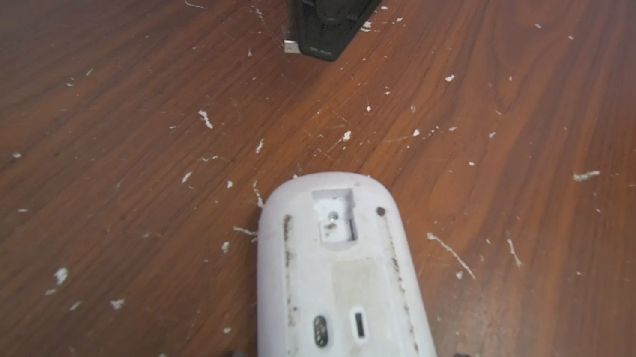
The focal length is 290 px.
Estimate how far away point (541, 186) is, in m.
0.15
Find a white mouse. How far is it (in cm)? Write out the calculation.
Pixel: (343, 296)
Edge pixels: (257, 303), (422, 301)
Apparent span = sqrt((422 - 257)^2 + (303 - 301)^2) = 165 px
Physical span ≈ 5.4 cm
Depth = focal length * physical span / apparent span = 290 * 5.4 / 165 = 9.5 cm
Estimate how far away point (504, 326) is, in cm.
12.0
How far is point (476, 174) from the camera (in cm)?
15.1
